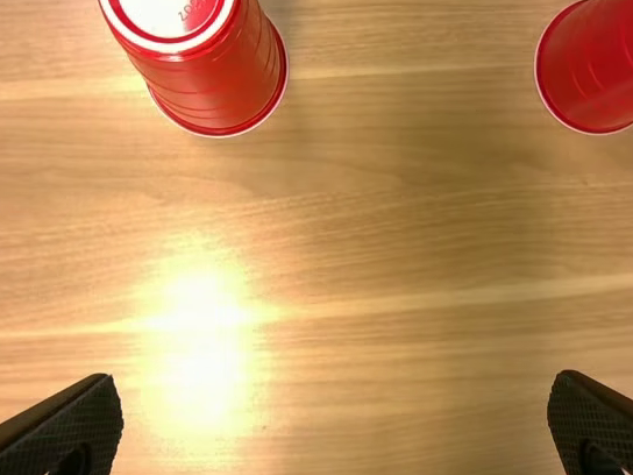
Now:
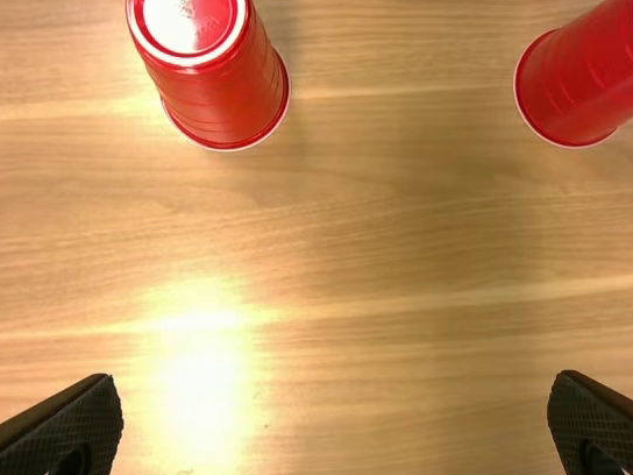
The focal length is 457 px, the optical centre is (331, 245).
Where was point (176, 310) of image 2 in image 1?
[167, 308]
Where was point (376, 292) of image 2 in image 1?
[380, 290]
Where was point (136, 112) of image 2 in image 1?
[119, 93]
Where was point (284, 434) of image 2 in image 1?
[283, 435]
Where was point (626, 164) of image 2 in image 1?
out of view
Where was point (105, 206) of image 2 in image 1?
[88, 198]
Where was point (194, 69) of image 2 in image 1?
[179, 55]
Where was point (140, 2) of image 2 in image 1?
out of view
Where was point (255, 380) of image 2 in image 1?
[252, 380]
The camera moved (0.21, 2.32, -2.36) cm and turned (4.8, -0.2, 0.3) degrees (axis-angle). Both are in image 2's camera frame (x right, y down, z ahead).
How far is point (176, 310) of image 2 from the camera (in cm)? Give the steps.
Same point in image 1: (167, 308)
Lens distortion: small
Without the rotation = (167, 308) rotated by (-4.8, 0.2, -0.3) degrees = (167, 348)
Disparity in y = 348 − 310 = 38 px
Pixels from centre = 348 − 245 = 103 px
Depth = (focal length × move down − pixels from centre × move ahead) / disparity = (457 × 2.32 − 103 × (-2.36)) / 38 = (1060.24 − (-243.08)) / 38 = 1303.32 / 38 = 34.3 cm
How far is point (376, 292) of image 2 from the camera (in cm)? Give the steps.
Same point in image 1: (380, 290)
Lens distortion: small
Without the rotation = (380, 290) rotated by (-4.8, 0.2, -0.3) degrees = (383, 329)
Disparity in y = 329 − 292 = 37 px
Pixels from centre = 329 − 245 = 84 px
Depth = (focal length × move down − pixels from centre × move ahead) / disparity = (457 × 2.32 − 84 × (-2.36)) / 37 = (1060.24 − (-198.24)) / 37 = 1258.48 / 37 = 34.0 cm
